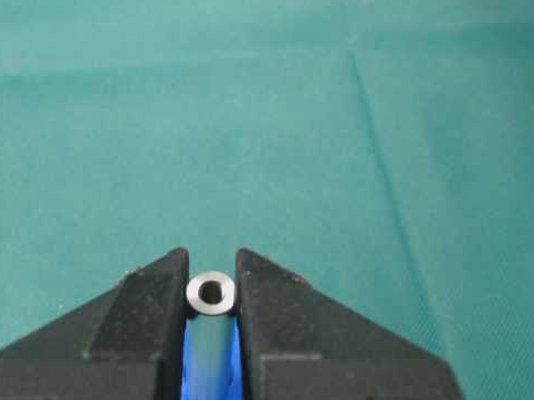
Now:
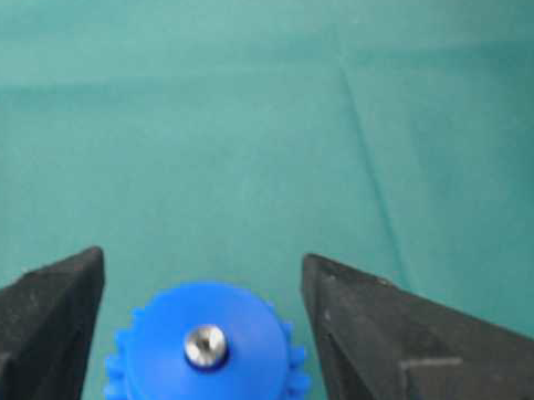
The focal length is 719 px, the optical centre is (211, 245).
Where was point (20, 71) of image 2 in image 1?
[12, 59]
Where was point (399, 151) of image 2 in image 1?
[411, 142]
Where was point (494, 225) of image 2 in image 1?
[512, 222]
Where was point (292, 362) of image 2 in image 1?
hidden
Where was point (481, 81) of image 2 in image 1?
[499, 64]
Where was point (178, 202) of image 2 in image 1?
[178, 200]
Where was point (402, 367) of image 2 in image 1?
on the gripper
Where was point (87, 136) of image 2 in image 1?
[83, 129]
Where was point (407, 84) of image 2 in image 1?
[420, 69]
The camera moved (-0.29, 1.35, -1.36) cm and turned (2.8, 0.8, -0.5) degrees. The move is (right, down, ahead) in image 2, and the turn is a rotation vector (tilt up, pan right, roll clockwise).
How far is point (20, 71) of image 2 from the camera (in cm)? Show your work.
Same point in image 1: (12, 59)
Lens distortion: small
With the camera's turn undone = (12, 59) rotated by (-2.8, -0.8, 0.5) degrees = (5, 94)
Shift in y = 94 - 71 = 23 px
Pixels from centre = 94 - 245 = -151 px
Depth = (focal length · move down - pixels from centre · move ahead) / shift = (719 · 1.35 - (-151) · (-1.36)) / 23 = (970.65 - 205.36) / 23 = 765.29 / 23 = 33.3 cm
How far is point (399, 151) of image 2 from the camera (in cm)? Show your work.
Same point in image 1: (411, 142)
Lens distortion: small
With the camera's turn undone = (411, 142) rotated by (-2.8, -0.8, 0.5) degrees = (400, 180)
Shift in y = 180 - 151 = 29 px
Pixels from centre = 180 - 245 = -65 px
Depth = (focal length · move down - pixels from centre · move ahead) / shift = (719 · 1.35 - (-65) · (-1.36)) / 29 = (970.65 - 88.4) / 29 = 882.25 / 29 = 30.4 cm
